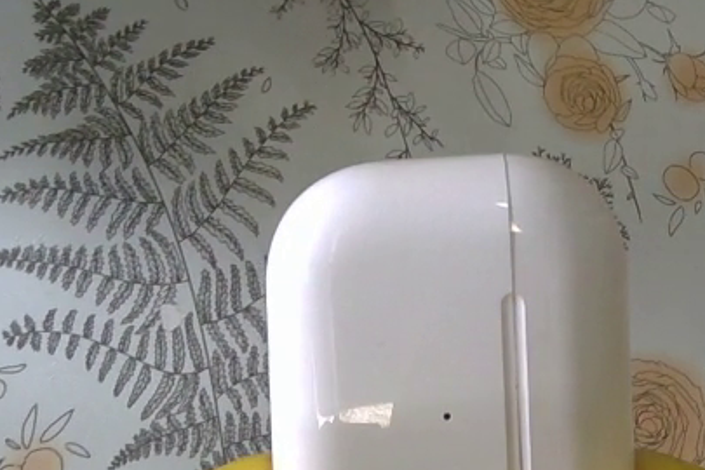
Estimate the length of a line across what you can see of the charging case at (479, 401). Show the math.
Actual span ≈ 4.2 cm
Edges: (272, 410), (629, 395)
Span in the image = √((629 − 272)² + (410 − 395)²) = 357 px
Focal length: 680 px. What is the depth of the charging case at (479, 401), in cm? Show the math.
Depth = focal length × actual span ÷ span in the image = 680 × 4.2 ÷ 357 = 8.0 cm
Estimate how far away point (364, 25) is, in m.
0.219
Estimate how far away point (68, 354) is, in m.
0.181
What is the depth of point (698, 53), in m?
0.233
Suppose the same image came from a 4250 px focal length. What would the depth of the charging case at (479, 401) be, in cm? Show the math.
Depth = focal length × actual span ÷ span in the image = 4250 × 4.2 ÷ 357 = 50.0 cm
